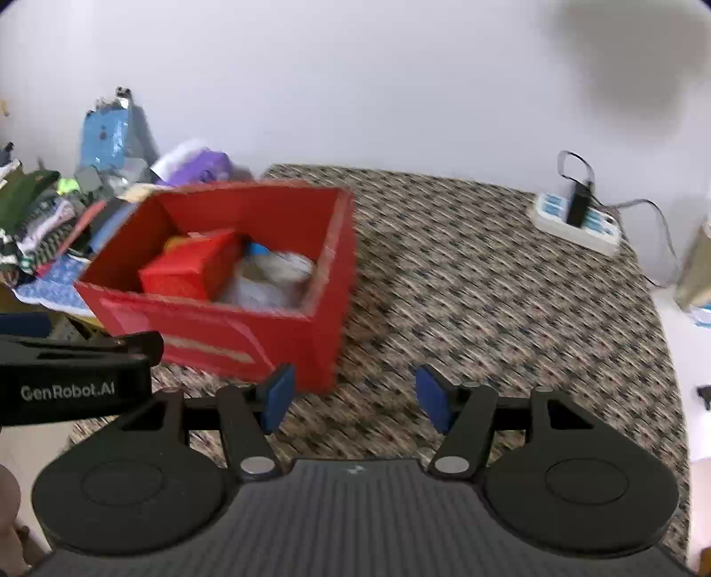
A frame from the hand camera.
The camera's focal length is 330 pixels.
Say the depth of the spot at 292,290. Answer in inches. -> 12.2 in
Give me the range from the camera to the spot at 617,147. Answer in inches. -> 18.3 in
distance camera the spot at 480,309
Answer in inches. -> 15.7 in
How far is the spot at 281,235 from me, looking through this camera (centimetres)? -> 43.0 cm
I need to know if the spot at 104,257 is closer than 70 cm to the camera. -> yes
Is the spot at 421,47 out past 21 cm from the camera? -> yes
